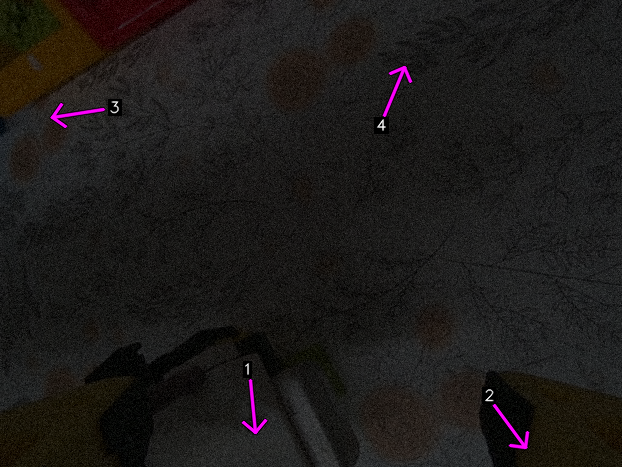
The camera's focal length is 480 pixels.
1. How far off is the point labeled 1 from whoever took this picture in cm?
about 15.8 centimetres
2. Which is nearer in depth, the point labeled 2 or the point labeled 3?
the point labeled 2
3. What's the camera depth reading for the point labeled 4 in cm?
about 25.4 centimetres
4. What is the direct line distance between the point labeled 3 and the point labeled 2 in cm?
about 41.2 centimetres
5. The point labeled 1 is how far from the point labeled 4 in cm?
about 19.6 centimetres
